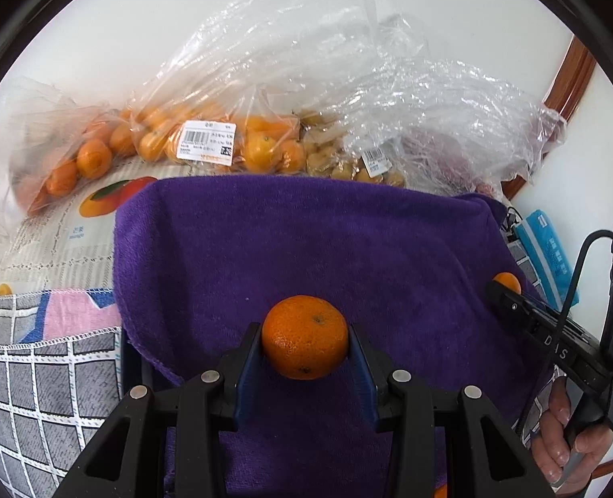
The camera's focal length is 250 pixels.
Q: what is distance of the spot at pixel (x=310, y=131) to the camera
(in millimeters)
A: Around 228 millimeters
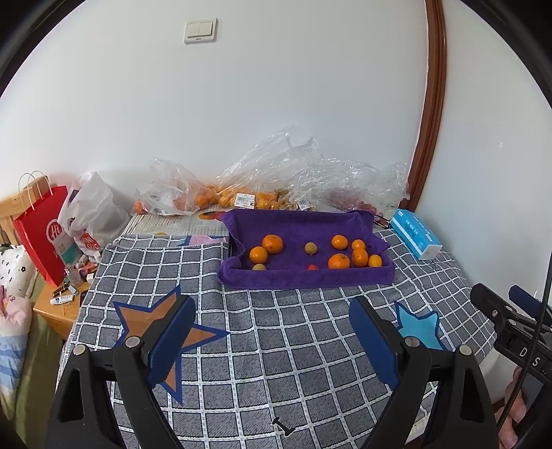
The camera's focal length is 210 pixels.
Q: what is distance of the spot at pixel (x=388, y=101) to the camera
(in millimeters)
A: Around 517 millimeters
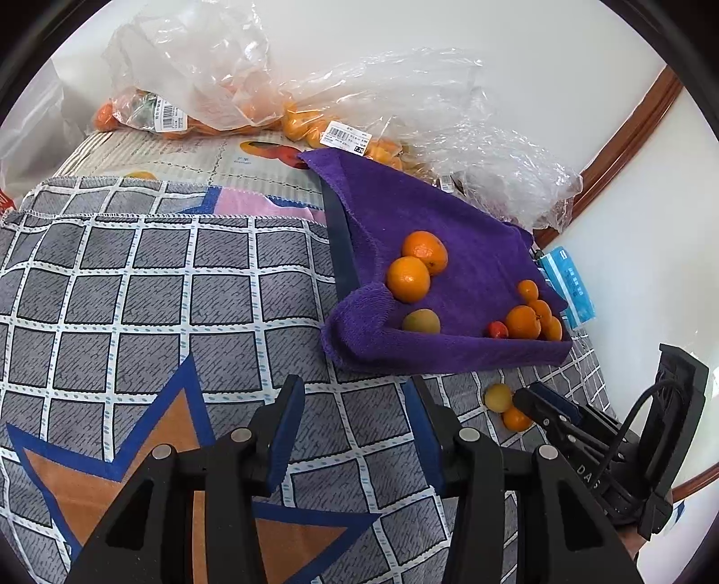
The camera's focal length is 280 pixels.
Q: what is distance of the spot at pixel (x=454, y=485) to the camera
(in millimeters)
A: Around 62 millimeters
